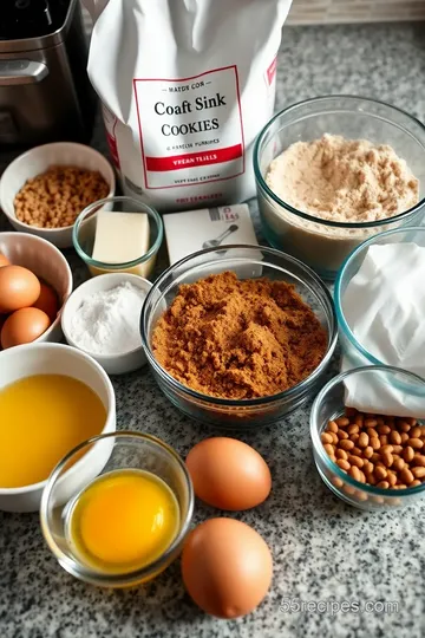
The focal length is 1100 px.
**Question:** how far apart the brown egg seen at [226, 567] and the white bowl of baking powder seen at [108, 320]
Round it. Answer in a sentence.
**Answer:** distance from the brown egg seen at [226, 567] to the white bowl of baking powder seen at [108, 320] is roughly 0.20 m

**Question:** How wide does the glass bowl of brown sugar seen at [237, 334] measure? Round it. Answer in a sentence.
**Answer:** The glass bowl of brown sugar seen at [237, 334] measures 0.13 m across.

**Question:** I'm wondering whether the white bowl of baking powder seen at [108, 320] is less wide than 0.093 m.
**Answer:** yes

**Question:** the glass mixing bowl seen at [244, 271] broader than 0.07 m
**Answer:** yes

**Question:** the white ceramic bowl seen at [85, 293] how wide
Round it. Answer in a sentence.
**Answer:** The width of the white ceramic bowl seen at [85, 293] is 0.07 m.

**Question:** Any idea how wide the brown egg seen at [226, 567] is? Round it. Answer in a sentence.
**Answer:** The width across the brown egg seen at [226, 567] works out to 0.05 m.

**Question:** Depth-wise, the brown egg seen at [226, 567] or the white ceramic bowl seen at [85, 293]: which comes first? Answer in a sentence.
**Answer:** Depth-wise, of the brown egg seen at [226, 567] and the white ceramic bowl seen at [85, 293], the nearer is the brown egg.

